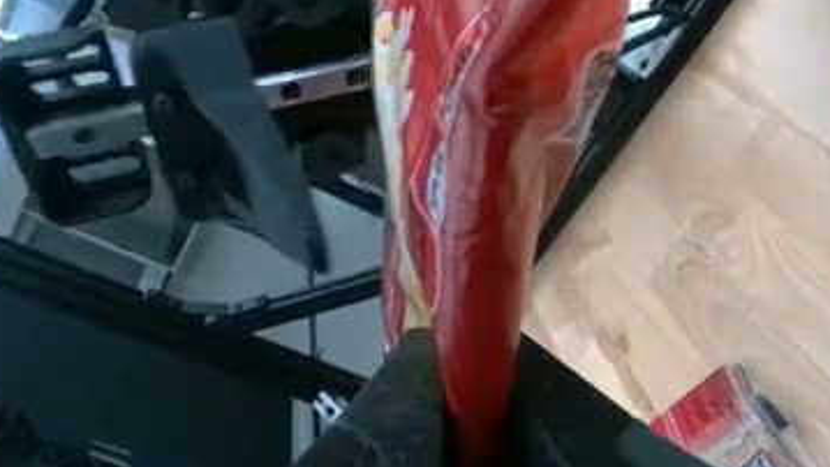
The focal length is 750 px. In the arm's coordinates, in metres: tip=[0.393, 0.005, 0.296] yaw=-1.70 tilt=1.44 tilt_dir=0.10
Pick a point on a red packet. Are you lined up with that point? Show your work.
Red packet: at (486, 112)
Going straight down, the gripper lands: right of the image
Offset right in the image ~ 0.038 m, ignoring height (the point only appears left of the landing spot because of the viewpoint)
Offset up in the image ~ -0.009 m
Image right, in the arm's axes = (cos(yaw), sin(yaw)) = (cos(-1.70), sin(-1.70)) = (-0.129, -0.992)
Image up, in the arm's axes = (-sin(yaw), cos(yaw)) = (0.992, -0.129)
Move = offset right * image right + offset up * image up = 0.038 * (-0.129, -0.992) + (-0.009) * (0.992, -0.129) = (-0.014, -0.037) m
Target = tip + move = (0.393, 0.005) + (-0.014, -0.037) = (0.379, -0.032) m
Distance to move = sqrt((-0.014)**2 + (-0.037)**2) = 0.040 m
Lined up (within 0.02 m)? 0.040 >= 0.02, so no
